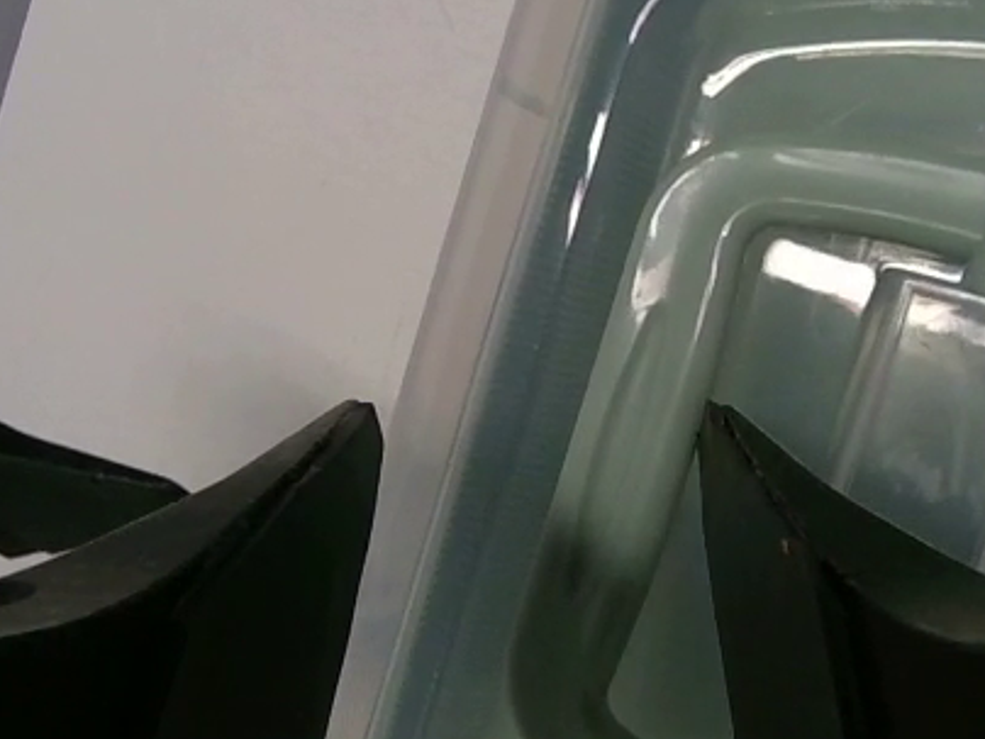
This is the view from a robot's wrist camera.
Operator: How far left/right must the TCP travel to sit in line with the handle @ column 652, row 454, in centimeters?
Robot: right 1.8
